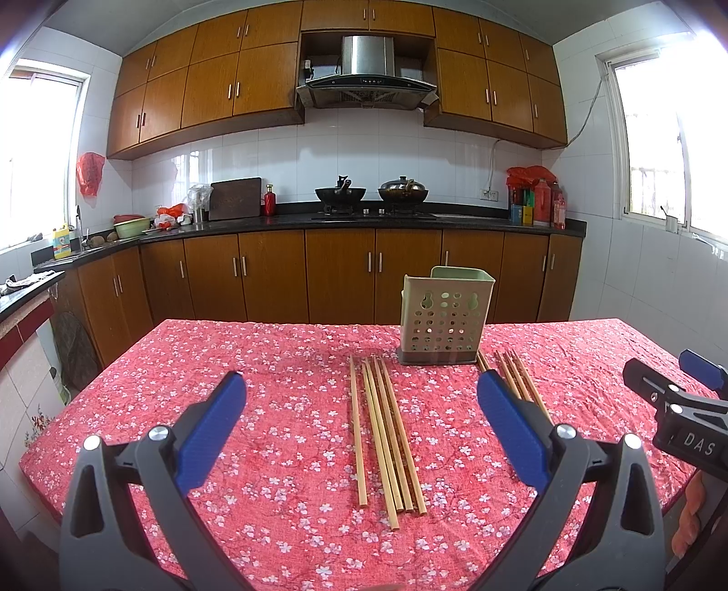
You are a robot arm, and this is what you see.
Along the viewing direction, how far away is the bench at column 136, row 363, in mm? 351 mm
in the picture how much farther away the red floral cloth at column 282, row 363 is than point column 487, row 472
(in mm) 190 mm
Find the real distance, not the image one, between the bench at column 136, row 363 and the red floral cloth at column 282, row 363. (in mm) 271 mm
If I'm looking through this camera, how far away is point column 532, row 305, in mm? 1633 mm
Which of these is closer to the viewer: point column 163, row 196 or point column 244, row 448? Point column 244, row 448
Depth estimate for point column 237, row 319, please. (in mm) 1519 mm
From where this photo was taken, how far away is point column 263, row 115, in mm? 1379 mm
Depth reading at point column 527, row 357, in mm? 415 mm
